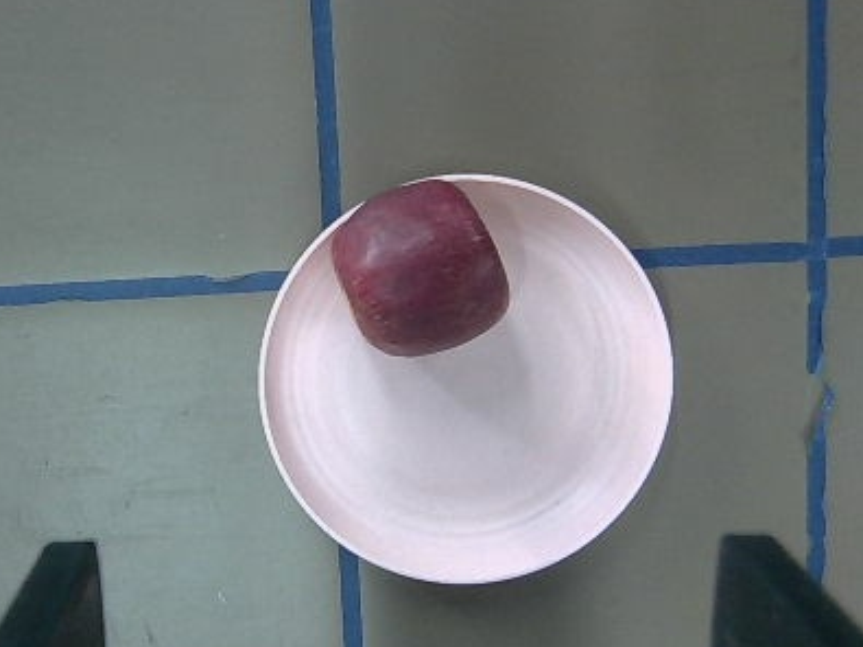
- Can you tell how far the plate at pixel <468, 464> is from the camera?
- 0.514m
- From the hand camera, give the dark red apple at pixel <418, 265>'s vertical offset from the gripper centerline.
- 0.004m up
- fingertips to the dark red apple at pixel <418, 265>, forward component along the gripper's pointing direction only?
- 0.275m
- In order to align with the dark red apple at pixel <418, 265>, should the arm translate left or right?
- Right
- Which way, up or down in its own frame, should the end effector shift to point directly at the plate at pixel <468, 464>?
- Down
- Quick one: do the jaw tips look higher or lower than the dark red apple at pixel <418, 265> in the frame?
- Lower
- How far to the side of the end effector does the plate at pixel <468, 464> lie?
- 0.049m right
